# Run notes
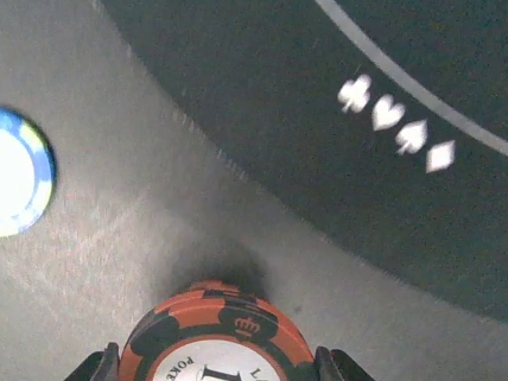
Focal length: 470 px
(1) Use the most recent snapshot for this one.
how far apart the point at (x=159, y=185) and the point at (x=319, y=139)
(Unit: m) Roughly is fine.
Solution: Roughly 0.05 metres
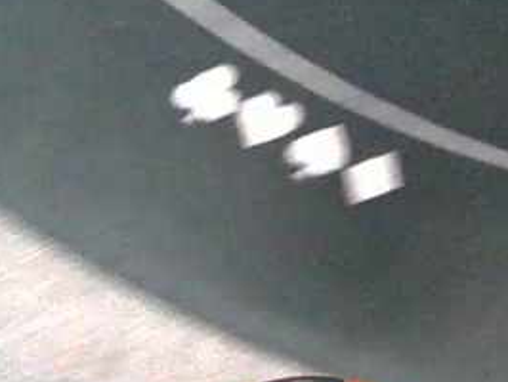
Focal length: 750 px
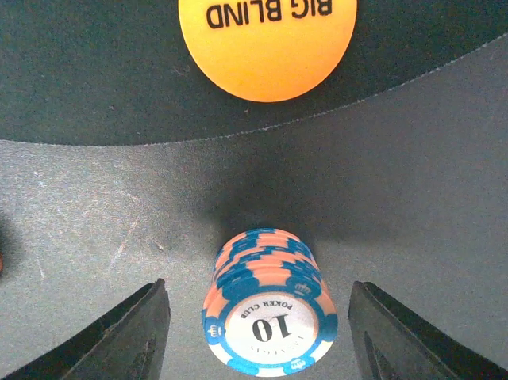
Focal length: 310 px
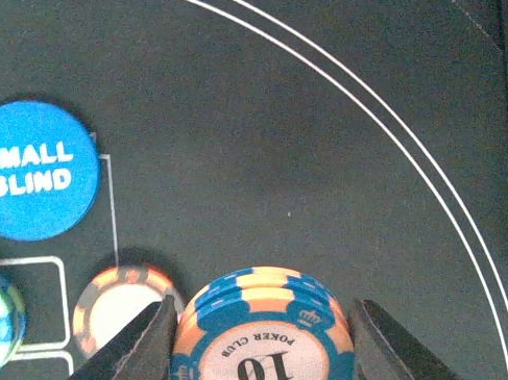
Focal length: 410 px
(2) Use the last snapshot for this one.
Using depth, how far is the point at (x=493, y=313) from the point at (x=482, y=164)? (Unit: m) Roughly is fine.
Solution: Roughly 0.06 metres
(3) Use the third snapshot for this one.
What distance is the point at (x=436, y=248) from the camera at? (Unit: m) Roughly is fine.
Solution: Roughly 0.12 metres
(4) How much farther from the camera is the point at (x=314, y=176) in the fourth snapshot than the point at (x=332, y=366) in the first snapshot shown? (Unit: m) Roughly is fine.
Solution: 0.07 metres
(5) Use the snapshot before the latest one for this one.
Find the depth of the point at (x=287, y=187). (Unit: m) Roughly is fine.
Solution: Roughly 0.11 metres
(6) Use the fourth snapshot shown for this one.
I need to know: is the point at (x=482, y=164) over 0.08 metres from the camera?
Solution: Yes
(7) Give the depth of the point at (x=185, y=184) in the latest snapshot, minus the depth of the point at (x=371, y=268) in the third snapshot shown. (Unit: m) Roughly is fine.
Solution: 0.03 metres
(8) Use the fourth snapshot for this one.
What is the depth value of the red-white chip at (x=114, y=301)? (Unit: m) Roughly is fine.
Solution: Roughly 0.14 metres
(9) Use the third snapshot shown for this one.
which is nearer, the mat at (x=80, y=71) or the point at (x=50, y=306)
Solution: The mat at (x=80, y=71)
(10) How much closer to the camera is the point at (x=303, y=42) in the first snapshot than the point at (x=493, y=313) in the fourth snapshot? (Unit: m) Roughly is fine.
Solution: 0.02 metres
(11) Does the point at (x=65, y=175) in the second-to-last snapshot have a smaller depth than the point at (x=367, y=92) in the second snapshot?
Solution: Yes
